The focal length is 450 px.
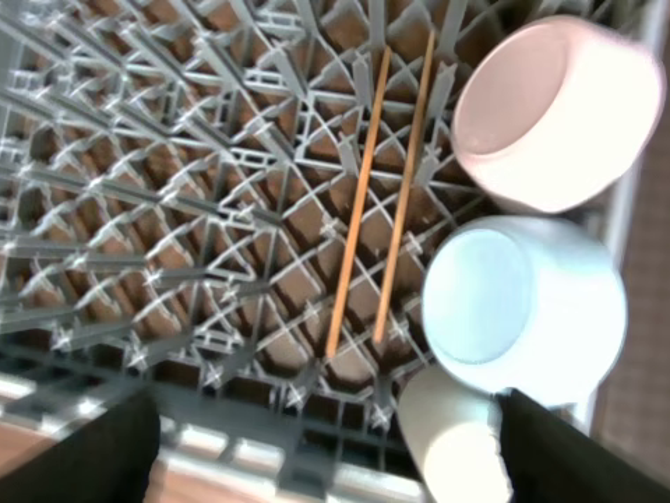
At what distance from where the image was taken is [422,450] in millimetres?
269

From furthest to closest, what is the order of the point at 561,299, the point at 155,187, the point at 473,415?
the point at 155,187
the point at 473,415
the point at 561,299

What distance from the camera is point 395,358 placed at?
0.358 metres

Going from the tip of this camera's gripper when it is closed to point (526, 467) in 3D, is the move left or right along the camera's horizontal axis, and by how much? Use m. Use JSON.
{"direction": "right", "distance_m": 0.039}

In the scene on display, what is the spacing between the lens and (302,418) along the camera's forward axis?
35.8 cm

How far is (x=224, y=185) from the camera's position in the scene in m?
0.373

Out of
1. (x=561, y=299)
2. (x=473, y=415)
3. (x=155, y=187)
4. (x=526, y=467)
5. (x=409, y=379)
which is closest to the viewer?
(x=526, y=467)

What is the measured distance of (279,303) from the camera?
36.8cm

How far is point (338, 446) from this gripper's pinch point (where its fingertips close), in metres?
0.267

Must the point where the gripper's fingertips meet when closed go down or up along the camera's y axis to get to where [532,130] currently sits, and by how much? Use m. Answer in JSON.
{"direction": "up", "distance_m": 0.099}

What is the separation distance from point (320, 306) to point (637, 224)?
247mm

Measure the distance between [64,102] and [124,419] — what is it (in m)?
0.322

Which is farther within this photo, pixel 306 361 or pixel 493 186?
pixel 306 361

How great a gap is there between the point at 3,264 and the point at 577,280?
442 mm

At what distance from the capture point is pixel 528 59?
26.4 cm

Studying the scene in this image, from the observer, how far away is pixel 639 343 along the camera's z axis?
339mm

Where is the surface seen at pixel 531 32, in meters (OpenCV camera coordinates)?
(0.115, -0.128, 0.267)

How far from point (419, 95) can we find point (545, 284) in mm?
182

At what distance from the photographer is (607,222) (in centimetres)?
25.7

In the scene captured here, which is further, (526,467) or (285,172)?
(285,172)

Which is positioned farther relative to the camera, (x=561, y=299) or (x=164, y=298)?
(x=164, y=298)

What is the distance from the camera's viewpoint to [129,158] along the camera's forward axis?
37.4 centimetres

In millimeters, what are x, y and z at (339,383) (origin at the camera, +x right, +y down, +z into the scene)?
(4, 105, 361)

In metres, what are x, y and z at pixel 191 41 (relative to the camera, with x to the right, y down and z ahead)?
(-0.121, -0.177, 0.378)

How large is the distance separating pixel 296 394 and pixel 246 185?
168mm

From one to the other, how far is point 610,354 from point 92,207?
396 millimetres

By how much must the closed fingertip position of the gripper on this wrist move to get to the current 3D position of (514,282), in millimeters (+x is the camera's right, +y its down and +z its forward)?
(100, -17, 153)
